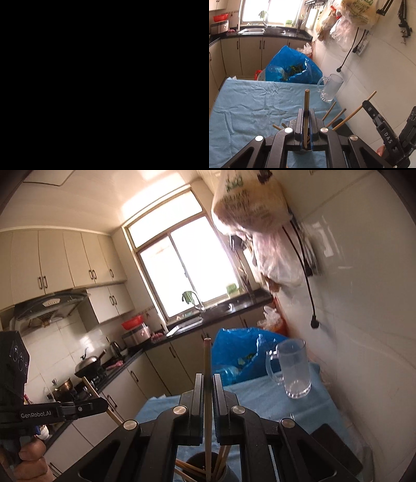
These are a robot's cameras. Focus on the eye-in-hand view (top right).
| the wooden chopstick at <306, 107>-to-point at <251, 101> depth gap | 26.7 cm |
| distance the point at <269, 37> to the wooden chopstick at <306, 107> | 133.4 cm |
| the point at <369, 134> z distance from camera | 43.1 cm |
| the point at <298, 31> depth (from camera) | 155.1 cm |
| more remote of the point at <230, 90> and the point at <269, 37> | the point at <269, 37> |
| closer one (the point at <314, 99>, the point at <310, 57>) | the point at <314, 99> |
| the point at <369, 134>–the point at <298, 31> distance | 179.3 cm |
